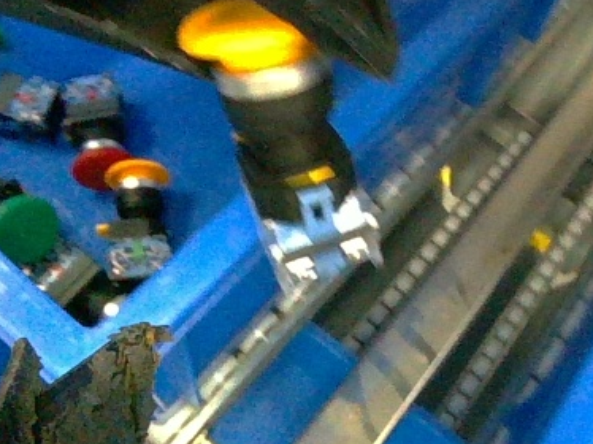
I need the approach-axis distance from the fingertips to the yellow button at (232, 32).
5.8 centimetres.

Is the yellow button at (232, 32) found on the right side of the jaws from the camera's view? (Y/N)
N.

